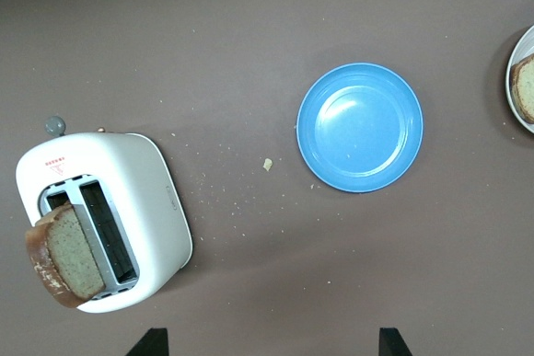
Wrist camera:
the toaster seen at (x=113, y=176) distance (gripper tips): 34.0 centimeters.
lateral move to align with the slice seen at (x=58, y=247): Left: 24.3 centimeters.
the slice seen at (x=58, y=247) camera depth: 37.4 centimeters.
